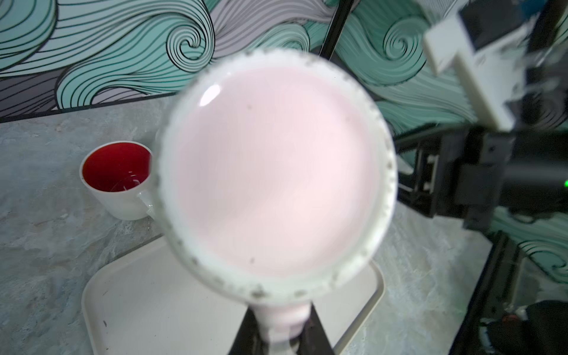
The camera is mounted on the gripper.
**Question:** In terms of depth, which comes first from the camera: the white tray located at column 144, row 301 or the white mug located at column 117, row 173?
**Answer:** The white tray

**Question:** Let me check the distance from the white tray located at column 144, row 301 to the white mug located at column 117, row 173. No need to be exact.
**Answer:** Around 18 centimetres

